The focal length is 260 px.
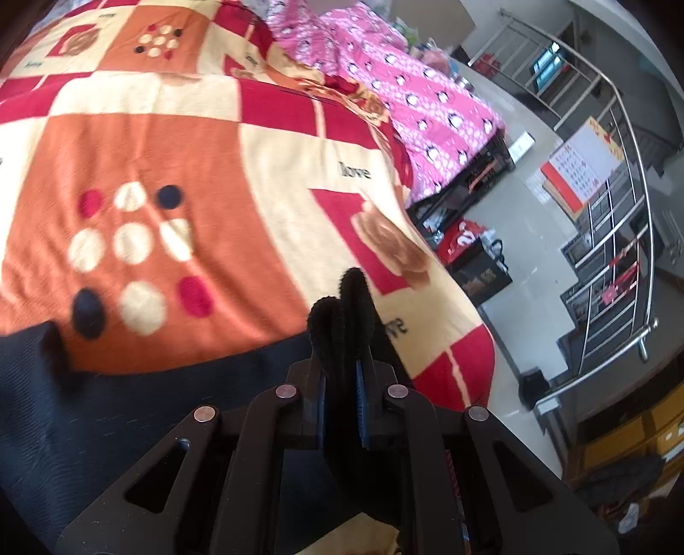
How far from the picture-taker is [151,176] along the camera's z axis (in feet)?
0.608

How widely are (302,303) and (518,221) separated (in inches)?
70.81

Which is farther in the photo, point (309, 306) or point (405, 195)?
point (405, 195)

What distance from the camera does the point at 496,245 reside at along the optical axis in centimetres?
151.7

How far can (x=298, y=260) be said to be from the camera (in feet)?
0.749

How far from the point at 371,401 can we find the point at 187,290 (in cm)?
14.1

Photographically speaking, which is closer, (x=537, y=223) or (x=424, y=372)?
(x=424, y=372)

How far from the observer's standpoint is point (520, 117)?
1.203 metres

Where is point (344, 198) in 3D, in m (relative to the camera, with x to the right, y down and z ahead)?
(0.009, -0.107, 0.338)

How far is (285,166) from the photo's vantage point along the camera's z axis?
0.989 feet

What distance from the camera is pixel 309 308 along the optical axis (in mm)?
205

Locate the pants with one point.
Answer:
[128, 410]

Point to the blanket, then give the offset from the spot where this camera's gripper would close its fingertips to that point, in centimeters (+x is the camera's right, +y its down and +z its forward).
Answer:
[180, 141], offset (-16.7, -18.0, 8.3)

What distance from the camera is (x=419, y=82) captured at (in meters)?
0.723

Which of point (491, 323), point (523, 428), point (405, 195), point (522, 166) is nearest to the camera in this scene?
point (405, 195)

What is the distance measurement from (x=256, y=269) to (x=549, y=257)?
6.007 ft

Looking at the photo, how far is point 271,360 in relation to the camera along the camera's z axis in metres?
0.150

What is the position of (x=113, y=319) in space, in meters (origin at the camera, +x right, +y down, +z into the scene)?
(-0.136, 0.024, 0.115)

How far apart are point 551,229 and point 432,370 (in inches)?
67.60
